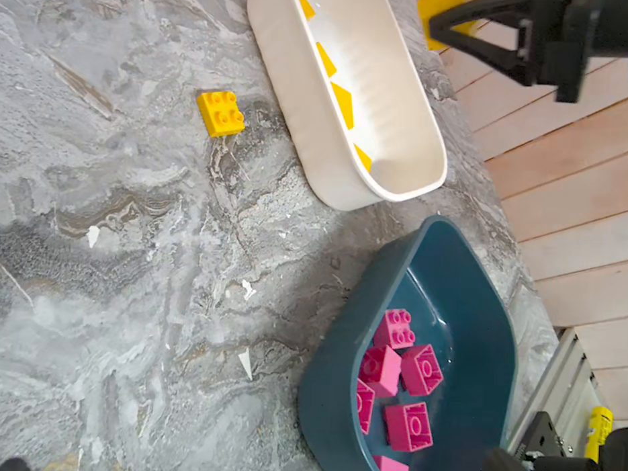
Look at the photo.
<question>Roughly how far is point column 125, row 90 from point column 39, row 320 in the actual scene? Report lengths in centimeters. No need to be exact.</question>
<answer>16 centimeters.</answer>
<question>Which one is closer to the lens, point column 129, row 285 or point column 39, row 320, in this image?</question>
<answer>Point column 39, row 320.</answer>
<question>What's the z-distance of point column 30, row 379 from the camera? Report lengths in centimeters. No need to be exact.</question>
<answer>22 centimeters.</answer>
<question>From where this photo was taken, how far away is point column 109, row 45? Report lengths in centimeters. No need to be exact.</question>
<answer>30 centimeters.</answer>
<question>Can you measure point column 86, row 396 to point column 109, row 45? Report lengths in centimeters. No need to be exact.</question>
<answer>22 centimeters.</answer>
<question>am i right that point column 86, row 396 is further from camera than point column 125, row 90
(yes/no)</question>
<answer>No.</answer>
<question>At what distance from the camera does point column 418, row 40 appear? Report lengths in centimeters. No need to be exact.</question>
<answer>69 centimeters.</answer>
